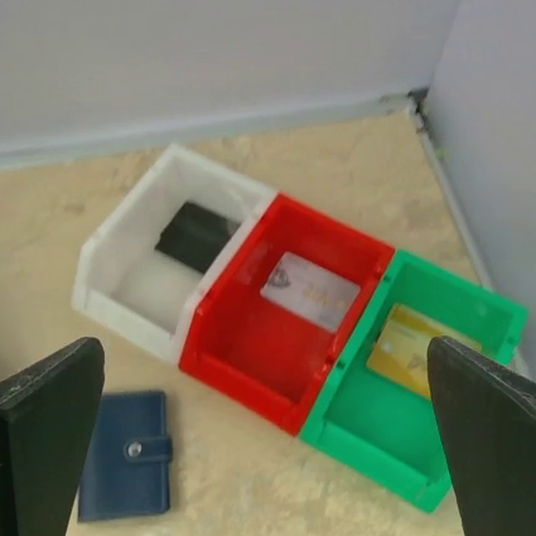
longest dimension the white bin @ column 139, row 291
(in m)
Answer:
0.183 m.
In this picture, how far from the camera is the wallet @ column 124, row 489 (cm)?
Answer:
Approximately 44.6 cm.
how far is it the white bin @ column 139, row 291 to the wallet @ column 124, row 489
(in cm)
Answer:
roughly 19.0 cm
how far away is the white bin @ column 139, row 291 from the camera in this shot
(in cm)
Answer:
Approximately 54.6 cm.
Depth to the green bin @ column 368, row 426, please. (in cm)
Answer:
The depth is 48.5 cm.
